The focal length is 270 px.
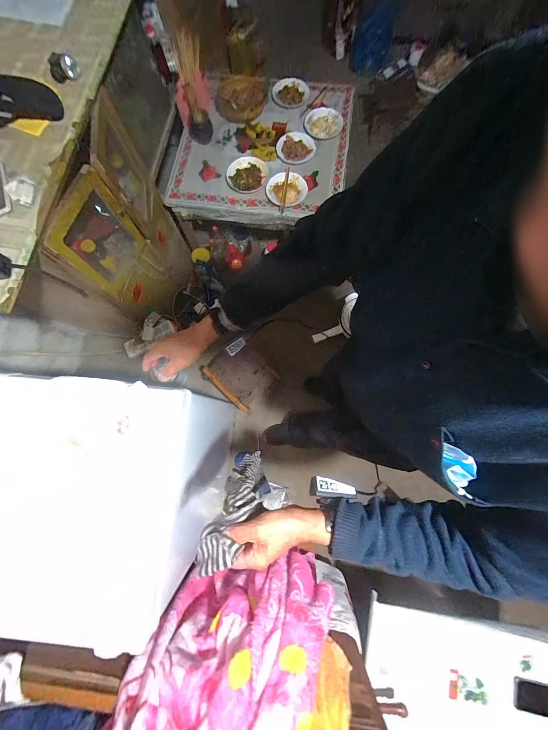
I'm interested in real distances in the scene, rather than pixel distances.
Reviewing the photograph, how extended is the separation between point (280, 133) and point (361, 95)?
105.3 cm

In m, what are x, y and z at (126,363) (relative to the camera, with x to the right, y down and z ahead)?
(-0.831, -0.007, 1.491)

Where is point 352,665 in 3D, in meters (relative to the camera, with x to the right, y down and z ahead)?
(0.207, 0.789, 0.696)

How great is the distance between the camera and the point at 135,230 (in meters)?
0.993

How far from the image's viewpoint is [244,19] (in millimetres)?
1806

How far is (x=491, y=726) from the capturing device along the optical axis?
74.8 centimetres

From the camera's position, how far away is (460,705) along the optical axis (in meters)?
0.760

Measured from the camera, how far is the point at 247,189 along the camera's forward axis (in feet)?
3.809

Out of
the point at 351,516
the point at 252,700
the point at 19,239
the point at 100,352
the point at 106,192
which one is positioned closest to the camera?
the point at 351,516

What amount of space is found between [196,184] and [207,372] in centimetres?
83.3

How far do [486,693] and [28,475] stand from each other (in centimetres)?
144.6

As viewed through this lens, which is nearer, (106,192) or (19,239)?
(19,239)

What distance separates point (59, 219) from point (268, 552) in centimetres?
94.5

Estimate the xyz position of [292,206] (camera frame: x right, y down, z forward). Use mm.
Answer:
(79, -683, 1145)

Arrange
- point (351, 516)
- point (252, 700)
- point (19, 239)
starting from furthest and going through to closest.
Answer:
1. point (19, 239)
2. point (252, 700)
3. point (351, 516)

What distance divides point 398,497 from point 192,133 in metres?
1.900

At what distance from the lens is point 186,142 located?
1.217m

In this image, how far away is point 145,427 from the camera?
1.136 m

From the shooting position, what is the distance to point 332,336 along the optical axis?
4.654ft

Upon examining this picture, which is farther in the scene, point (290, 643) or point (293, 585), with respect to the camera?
point (293, 585)

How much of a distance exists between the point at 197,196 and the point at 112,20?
1.613 ft

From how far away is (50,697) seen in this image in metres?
0.562

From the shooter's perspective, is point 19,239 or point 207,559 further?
point 19,239
